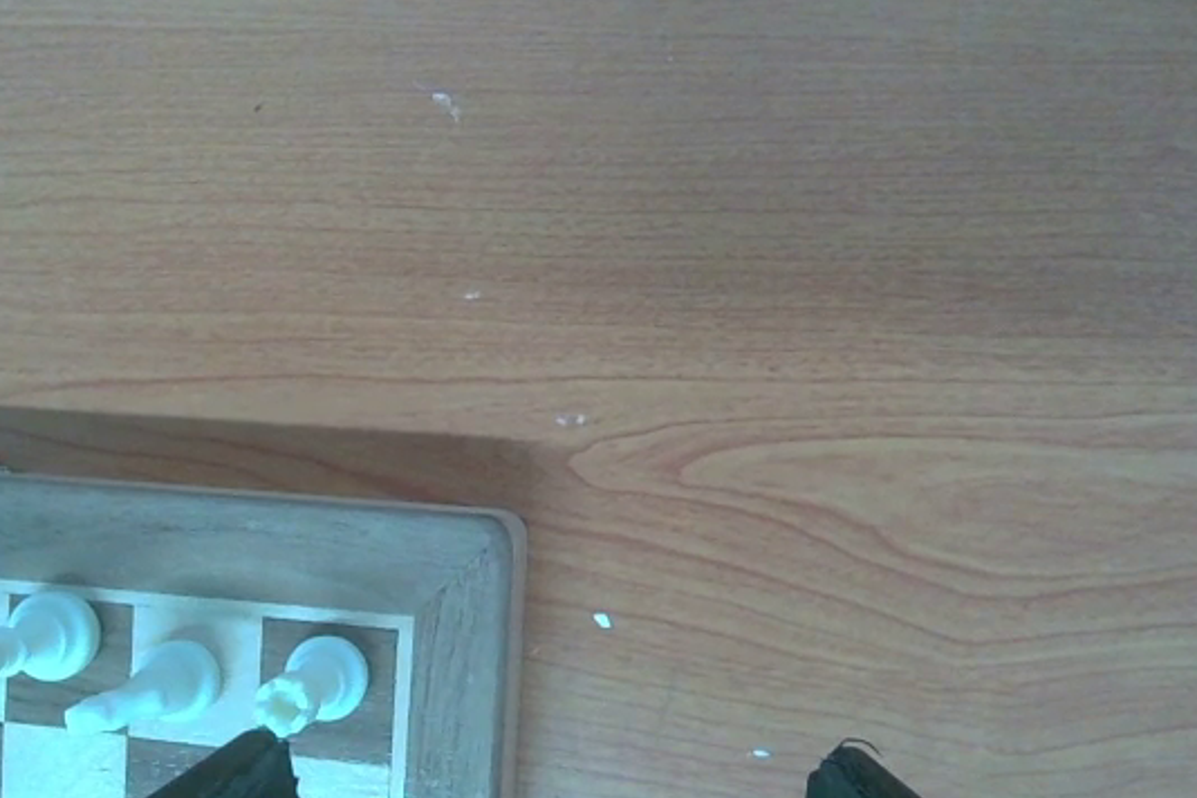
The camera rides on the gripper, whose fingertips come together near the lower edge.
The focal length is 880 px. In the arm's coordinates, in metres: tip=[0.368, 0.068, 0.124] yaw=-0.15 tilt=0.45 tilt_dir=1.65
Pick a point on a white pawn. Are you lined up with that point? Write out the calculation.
White pawn: at (319, 684)
Going straight down, the gripper lands at: (613, 620)
Gap right in the image: about -0.056 m
Gap up in the image: about -0.009 m
Image right, in the arm's axes = (cos(yaw), sin(yaw)) = (cos(-0.15), sin(-0.15)) = (0.989, -0.149)
Image up, in the arm's axes = (-sin(yaw), cos(yaw)) = (0.149, 0.989)
Move = gap right * image right + gap up * image up = -0.056 * (0.989, -0.149) + (-0.009) * (0.149, 0.989) = (-0.057, -0.001) m
New position = tip + move = (0.368, 0.068) + (-0.057, -0.001) = (0.311, 0.067) m
Distance to move = sqrt((-0.057)^2 + (-0.001)^2) = 0.057 m
Lined up (within 0.02 m)? 0.057 >= 0.02, so no
